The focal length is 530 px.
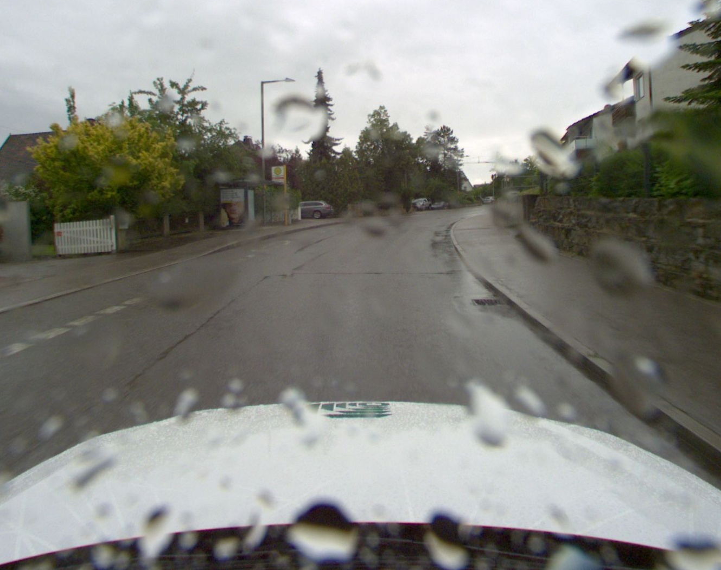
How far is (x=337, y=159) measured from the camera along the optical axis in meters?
47.2

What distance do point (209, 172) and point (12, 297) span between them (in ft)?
50.5

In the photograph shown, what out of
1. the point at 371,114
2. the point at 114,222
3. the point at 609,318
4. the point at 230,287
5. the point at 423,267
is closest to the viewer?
the point at 609,318

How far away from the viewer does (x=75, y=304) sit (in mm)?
7889

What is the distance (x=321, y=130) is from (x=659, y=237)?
47.5m

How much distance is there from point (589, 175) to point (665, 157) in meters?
3.29

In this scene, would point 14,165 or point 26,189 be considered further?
point 14,165

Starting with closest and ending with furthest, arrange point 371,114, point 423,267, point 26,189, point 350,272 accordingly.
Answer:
point 350,272 → point 423,267 → point 26,189 → point 371,114

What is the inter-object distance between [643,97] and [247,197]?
947 inches

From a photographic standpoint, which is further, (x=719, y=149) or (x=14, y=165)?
(x=14, y=165)

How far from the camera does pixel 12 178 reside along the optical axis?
34331 millimetres

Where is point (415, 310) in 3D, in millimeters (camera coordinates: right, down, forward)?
(753, 315, 7646)

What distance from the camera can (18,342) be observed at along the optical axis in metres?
5.72

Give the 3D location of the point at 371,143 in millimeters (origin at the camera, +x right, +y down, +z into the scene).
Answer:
(1031, -14686, 53438)

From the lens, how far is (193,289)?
9216mm

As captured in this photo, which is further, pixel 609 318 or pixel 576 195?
pixel 576 195

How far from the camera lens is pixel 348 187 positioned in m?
46.9

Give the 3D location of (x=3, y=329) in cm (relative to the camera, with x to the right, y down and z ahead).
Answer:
(-432, 51, 632)

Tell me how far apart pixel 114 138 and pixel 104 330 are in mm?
11402

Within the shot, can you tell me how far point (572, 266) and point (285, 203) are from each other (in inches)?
794

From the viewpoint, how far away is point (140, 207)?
56.8 feet

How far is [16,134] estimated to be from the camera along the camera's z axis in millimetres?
41550

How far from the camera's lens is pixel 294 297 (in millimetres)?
8598
